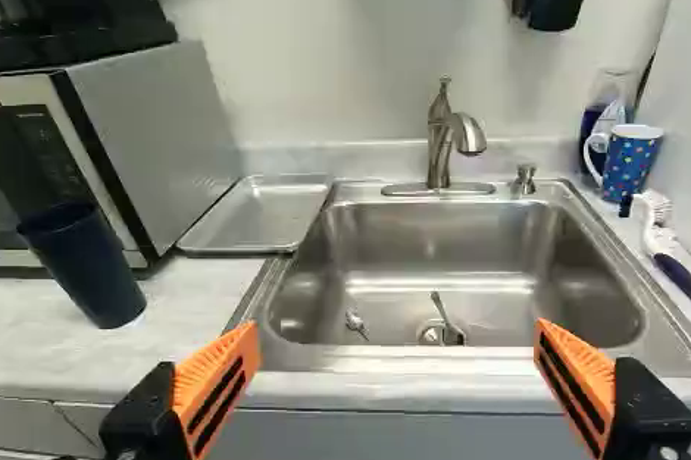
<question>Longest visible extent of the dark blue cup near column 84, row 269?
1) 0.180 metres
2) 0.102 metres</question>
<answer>1)</answer>
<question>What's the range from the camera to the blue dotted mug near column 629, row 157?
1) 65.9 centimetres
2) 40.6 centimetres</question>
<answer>1)</answer>
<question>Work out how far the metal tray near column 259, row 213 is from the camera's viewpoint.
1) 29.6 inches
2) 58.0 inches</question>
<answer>1)</answer>
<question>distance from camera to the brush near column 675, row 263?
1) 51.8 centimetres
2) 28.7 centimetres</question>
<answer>1)</answer>
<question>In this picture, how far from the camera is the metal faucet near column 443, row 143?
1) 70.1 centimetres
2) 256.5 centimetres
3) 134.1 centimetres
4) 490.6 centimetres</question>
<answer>1)</answer>
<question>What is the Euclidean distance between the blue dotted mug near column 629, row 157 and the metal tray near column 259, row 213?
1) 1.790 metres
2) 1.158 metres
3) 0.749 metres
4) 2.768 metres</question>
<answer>3)</answer>
